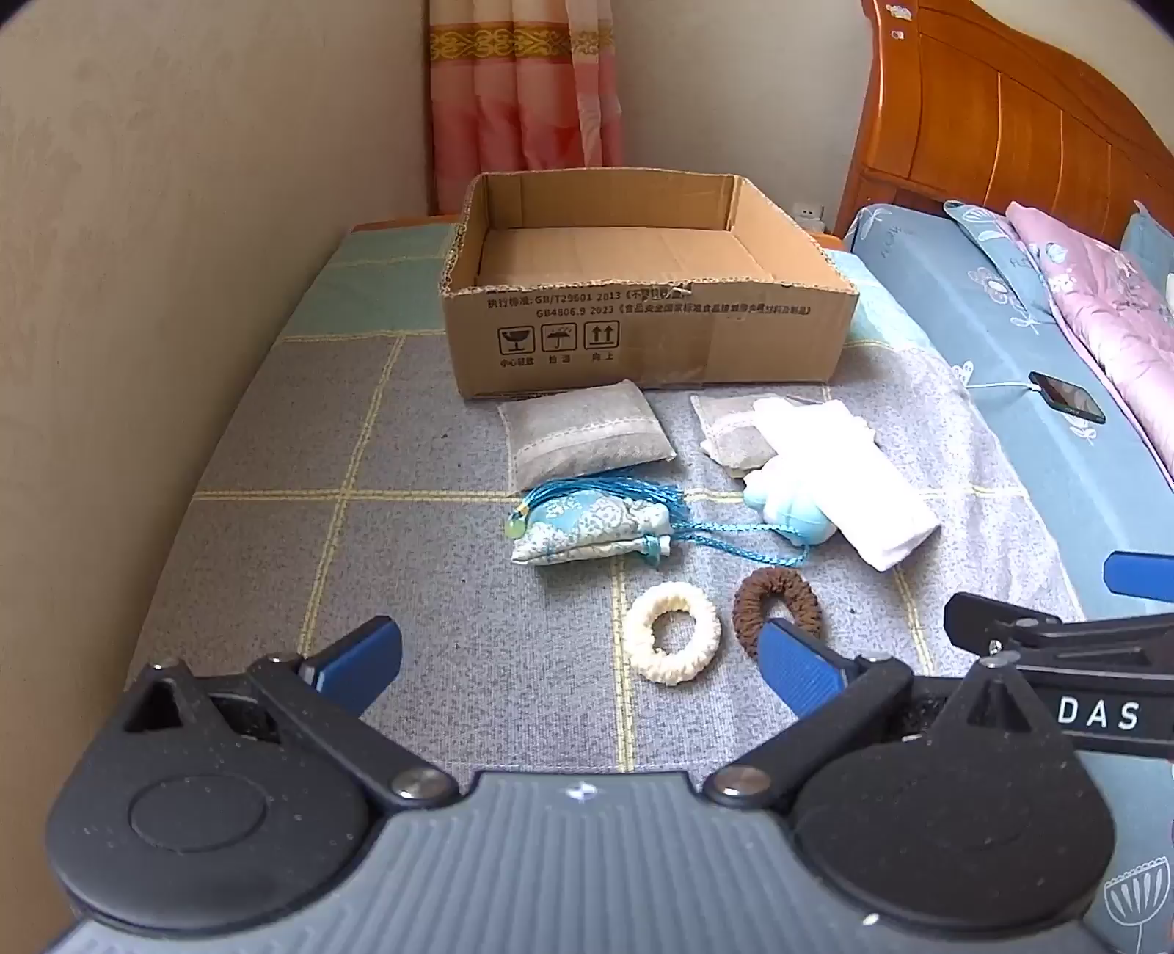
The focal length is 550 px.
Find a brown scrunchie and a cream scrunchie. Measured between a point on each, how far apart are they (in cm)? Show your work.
Brown scrunchie: at (780, 581), depth: about 24.2 cm
Cream scrunchie: at (654, 664), depth: about 21.9 cm
Difference across the image: about 6.9 cm
Depth difference = 24.2 - 21.9 = 2.3 cm
Straight-line distance = sqrt(difference across the image^2 + depth difference^2) = sqrt(6.9^2 + 2.3^2) = 7.3 cm
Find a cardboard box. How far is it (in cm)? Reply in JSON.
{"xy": [650, 310], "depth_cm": 29.9}
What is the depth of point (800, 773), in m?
0.060
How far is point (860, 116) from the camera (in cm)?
101.9
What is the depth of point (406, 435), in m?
0.320
